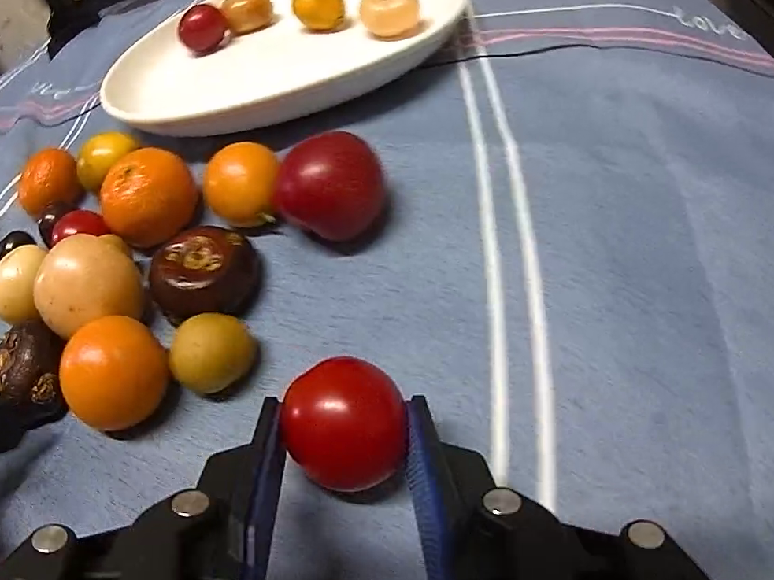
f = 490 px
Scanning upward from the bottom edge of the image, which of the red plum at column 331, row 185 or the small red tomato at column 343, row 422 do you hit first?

The small red tomato

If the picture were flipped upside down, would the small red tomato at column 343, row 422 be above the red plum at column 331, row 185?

Yes

